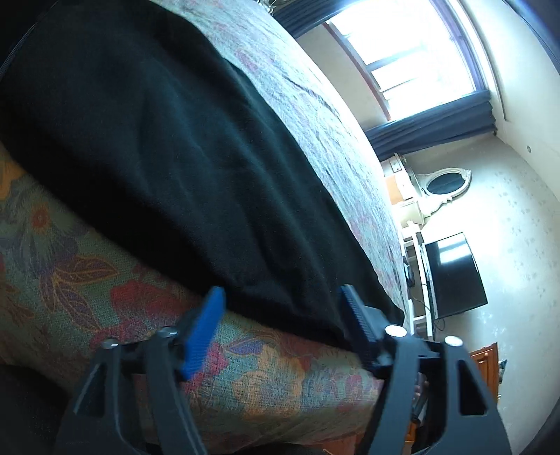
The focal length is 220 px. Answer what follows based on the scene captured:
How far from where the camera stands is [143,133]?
0.313 feet

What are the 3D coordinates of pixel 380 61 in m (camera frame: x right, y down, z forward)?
(1.453, -2.495, 2.111)

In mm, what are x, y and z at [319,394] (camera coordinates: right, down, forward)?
(37, 152, 162)

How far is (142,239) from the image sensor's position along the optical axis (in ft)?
0.301

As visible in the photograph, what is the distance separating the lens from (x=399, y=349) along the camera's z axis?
65 millimetres

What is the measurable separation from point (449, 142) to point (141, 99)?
4.002m

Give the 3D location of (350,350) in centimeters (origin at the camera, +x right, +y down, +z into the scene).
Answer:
(8.7, 14.3, 23.1)

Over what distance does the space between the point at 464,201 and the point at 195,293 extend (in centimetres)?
318.1

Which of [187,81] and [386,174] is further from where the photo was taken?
[386,174]

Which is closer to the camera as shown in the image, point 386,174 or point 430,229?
point 430,229

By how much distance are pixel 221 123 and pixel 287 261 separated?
12.4 cm

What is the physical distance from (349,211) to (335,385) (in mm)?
300

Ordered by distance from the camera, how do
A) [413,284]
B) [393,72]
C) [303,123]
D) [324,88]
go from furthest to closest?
[393,72] → [413,284] → [324,88] → [303,123]

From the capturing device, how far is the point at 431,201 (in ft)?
7.850

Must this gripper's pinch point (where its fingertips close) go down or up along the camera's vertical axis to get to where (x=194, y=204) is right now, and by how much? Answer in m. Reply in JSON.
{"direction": "up", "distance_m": 0.052}

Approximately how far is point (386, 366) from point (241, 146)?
17.7 centimetres

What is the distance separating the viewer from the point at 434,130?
239.2 cm

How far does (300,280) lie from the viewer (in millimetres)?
167

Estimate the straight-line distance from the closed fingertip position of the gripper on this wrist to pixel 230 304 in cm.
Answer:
3.2

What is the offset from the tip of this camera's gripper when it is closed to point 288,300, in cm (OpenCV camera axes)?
(0.6, 1.4, 2.3)

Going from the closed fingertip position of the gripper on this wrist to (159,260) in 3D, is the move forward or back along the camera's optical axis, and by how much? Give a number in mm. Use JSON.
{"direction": "back", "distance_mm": 32}

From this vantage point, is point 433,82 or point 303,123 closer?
point 303,123

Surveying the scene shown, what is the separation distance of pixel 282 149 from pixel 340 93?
124.46 inches

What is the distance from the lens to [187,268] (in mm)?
108

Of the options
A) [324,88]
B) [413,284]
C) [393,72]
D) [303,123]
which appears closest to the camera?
[303,123]

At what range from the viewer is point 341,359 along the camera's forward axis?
0.211 metres

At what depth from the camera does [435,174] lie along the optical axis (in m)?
2.617
